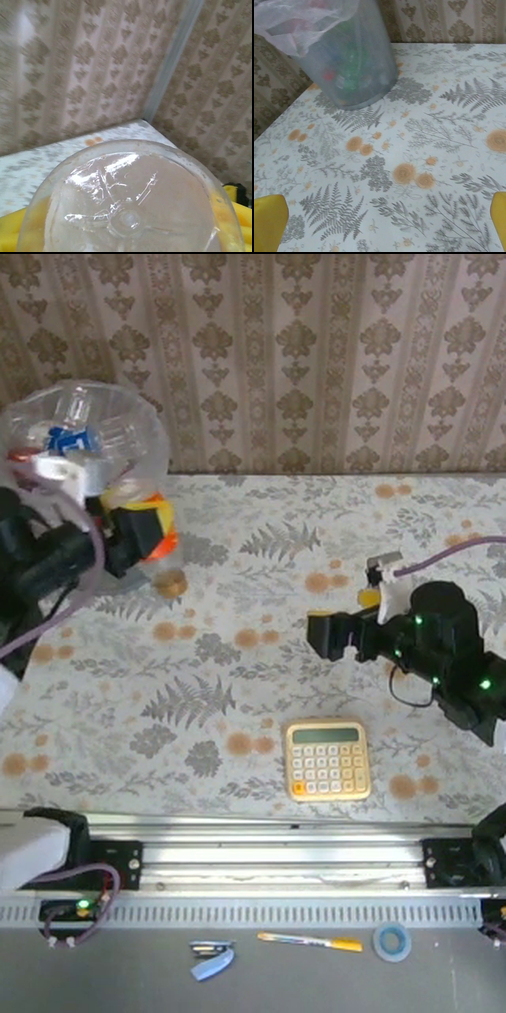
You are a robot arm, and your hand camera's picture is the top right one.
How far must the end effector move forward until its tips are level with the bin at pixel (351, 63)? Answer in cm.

37.7 cm.

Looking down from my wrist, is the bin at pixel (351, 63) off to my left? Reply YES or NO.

YES

